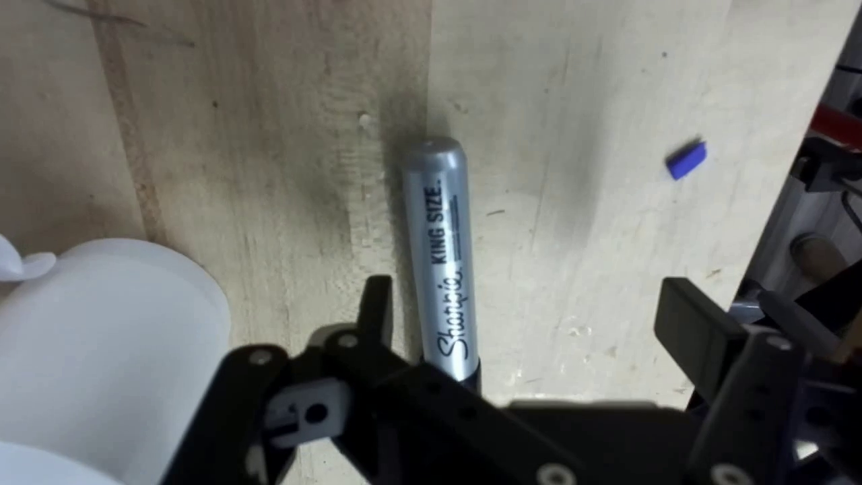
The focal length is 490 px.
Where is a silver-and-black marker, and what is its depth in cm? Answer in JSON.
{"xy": [441, 262], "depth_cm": 16.2}
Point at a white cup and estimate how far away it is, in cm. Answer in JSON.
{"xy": [115, 337], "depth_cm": 12.9}
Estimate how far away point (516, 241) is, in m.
0.185
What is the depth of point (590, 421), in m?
0.093
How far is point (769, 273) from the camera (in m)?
1.410
